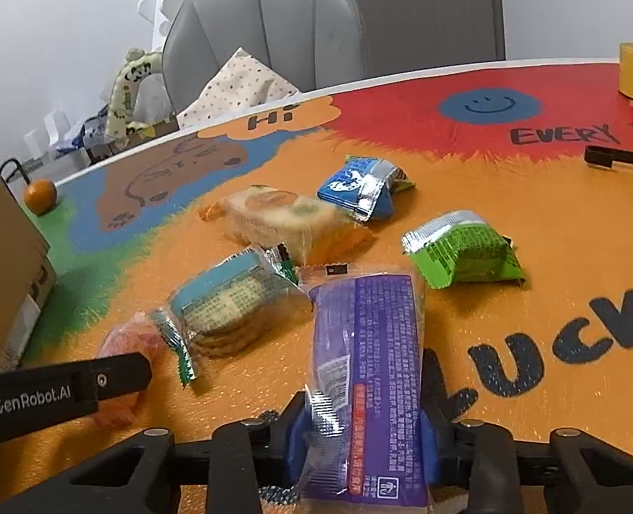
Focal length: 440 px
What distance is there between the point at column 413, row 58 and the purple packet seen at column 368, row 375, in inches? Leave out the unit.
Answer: 75.7
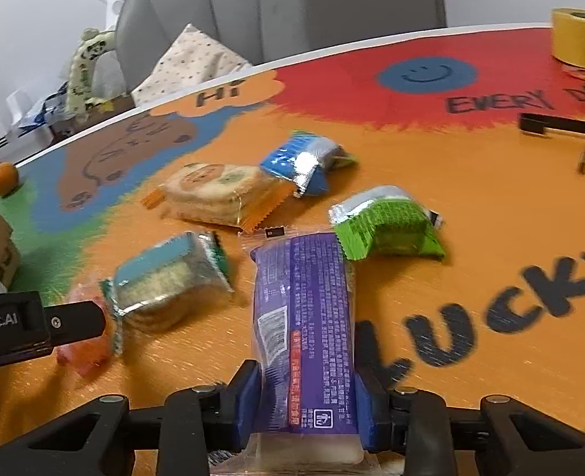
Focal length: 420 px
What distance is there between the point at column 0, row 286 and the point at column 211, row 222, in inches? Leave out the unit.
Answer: 7.0
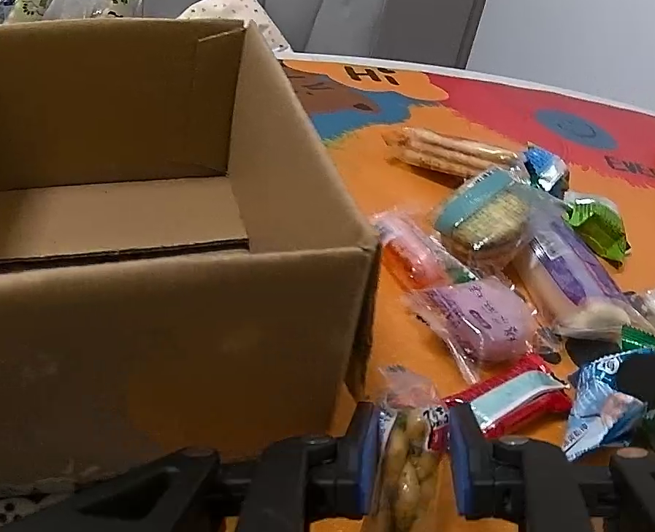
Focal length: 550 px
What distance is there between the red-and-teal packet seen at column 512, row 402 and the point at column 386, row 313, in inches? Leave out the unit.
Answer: 3.1
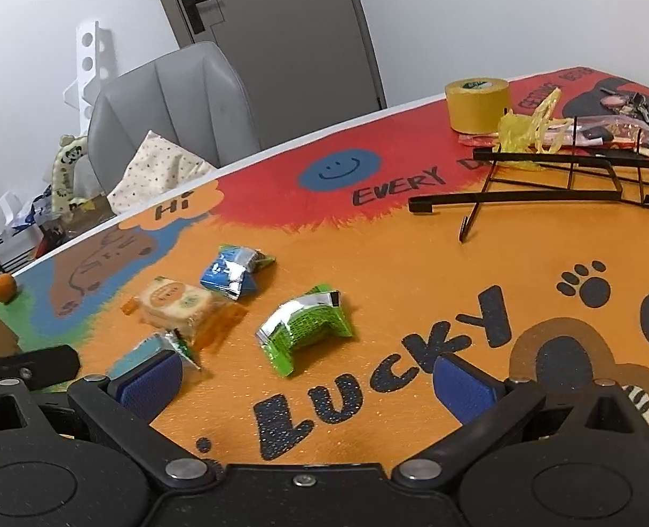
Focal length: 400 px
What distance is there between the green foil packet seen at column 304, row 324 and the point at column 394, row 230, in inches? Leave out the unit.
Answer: 5.1
